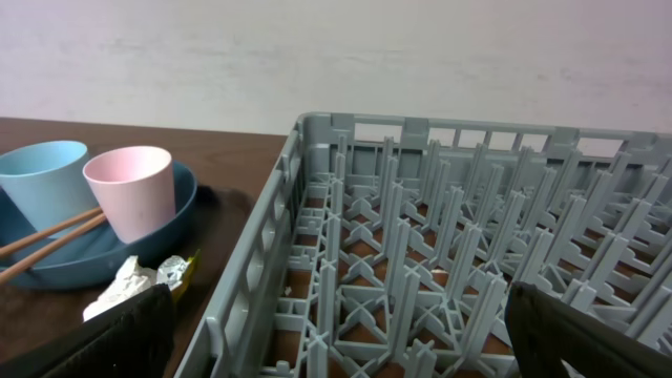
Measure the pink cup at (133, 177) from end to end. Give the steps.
Physical span ≈ 9.1 cm
Opposite edges: (118, 149), (160, 227)
Apparent span = √((160 - 118)² + (227 - 149)²) = 89 px
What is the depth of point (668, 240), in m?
0.33
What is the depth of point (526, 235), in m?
0.36
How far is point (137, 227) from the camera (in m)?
0.32
